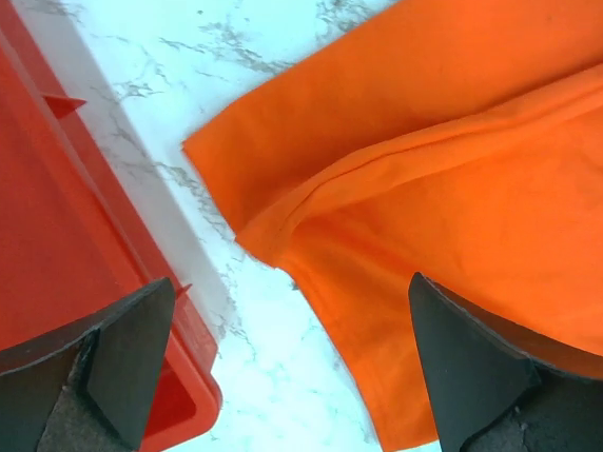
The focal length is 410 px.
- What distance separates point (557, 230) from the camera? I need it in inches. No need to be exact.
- 11 in.
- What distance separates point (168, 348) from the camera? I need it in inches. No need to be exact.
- 9 in.
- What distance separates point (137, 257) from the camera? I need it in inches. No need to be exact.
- 9 in.
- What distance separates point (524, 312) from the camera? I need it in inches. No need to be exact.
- 12 in.
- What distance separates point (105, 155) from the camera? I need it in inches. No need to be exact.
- 12 in.
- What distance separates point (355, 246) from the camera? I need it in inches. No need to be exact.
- 12 in.
